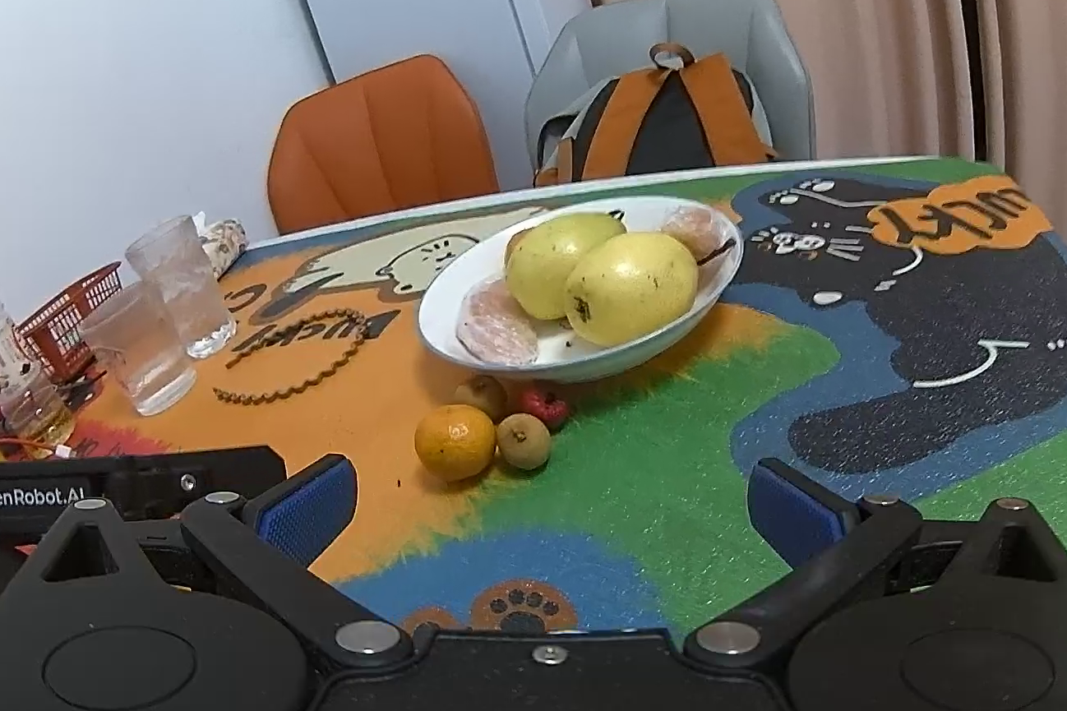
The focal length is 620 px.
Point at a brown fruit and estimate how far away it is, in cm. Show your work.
Position in the image: (524, 440)
Opposite edges: (524, 413), (524, 469)
Span in the image = 469 - 413 = 56 px
Actual span ≈ 2.7 cm
Depth = focal length · actual span / span in the image = 620 · 2.7 / 56 = 29.9 cm
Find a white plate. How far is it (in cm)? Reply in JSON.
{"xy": [451, 284], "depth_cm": 41.8}
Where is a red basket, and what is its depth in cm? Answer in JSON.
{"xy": [49, 332], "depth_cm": 55.7}
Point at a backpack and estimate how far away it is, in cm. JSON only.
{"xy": [657, 117], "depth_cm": 81.8}
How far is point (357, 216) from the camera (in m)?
1.24
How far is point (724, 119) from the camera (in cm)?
76.5
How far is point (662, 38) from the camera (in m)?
0.92
